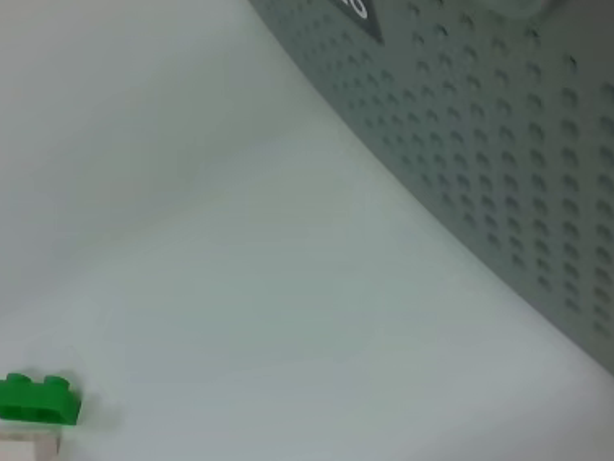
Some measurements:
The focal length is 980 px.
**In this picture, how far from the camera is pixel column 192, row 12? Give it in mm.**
432 mm.

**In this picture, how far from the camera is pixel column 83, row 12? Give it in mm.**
452 mm.

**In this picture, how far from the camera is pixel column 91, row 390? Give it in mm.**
351 mm.

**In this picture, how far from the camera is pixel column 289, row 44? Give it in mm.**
374 mm.

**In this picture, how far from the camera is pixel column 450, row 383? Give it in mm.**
317 mm.

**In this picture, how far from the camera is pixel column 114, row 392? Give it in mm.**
348 mm.

